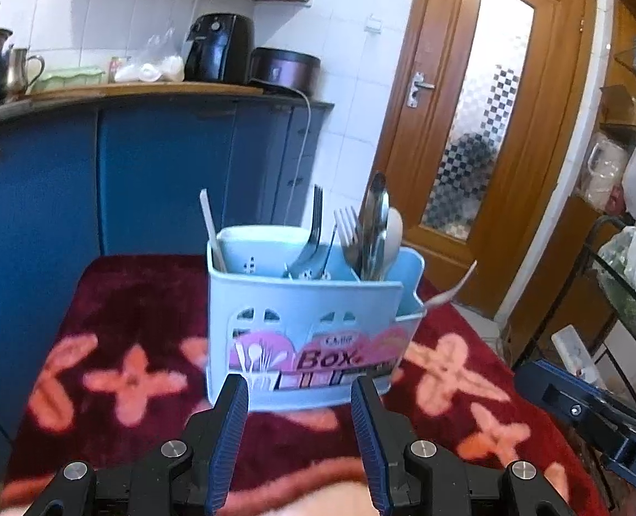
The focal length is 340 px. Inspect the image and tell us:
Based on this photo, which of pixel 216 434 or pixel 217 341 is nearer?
pixel 216 434

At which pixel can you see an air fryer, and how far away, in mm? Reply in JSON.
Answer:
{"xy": [221, 46], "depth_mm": 961}

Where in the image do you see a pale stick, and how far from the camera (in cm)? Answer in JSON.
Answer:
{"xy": [212, 233], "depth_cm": 25.0}

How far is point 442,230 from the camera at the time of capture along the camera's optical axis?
5.323 ft

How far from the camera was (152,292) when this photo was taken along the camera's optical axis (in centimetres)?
39.9

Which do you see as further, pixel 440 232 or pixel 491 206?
pixel 440 232

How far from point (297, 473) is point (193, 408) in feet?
0.362

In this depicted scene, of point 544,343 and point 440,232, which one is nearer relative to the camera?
point 544,343

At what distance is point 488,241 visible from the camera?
1.524 metres

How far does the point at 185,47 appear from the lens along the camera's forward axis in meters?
0.910

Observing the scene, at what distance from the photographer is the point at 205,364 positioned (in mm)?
318

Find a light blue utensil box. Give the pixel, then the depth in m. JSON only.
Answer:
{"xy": [310, 327], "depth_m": 0.251}

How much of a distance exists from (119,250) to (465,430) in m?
0.716

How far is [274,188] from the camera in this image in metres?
1.333

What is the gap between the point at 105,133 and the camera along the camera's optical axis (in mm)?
512

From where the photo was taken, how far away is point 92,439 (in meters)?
0.199

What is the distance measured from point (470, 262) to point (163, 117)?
1.489m

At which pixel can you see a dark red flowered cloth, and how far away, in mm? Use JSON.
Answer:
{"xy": [133, 305], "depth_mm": 370}

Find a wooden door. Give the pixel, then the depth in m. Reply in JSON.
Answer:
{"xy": [486, 129], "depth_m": 1.349}

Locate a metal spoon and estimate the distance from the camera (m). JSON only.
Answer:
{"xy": [374, 217], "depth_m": 0.292}

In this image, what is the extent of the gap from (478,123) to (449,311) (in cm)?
122.0

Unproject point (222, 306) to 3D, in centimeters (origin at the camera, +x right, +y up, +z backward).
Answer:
(-6.6, -3.3, -22.9)

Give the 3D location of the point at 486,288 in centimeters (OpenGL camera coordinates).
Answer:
(87.0, -13.7, -160.2)
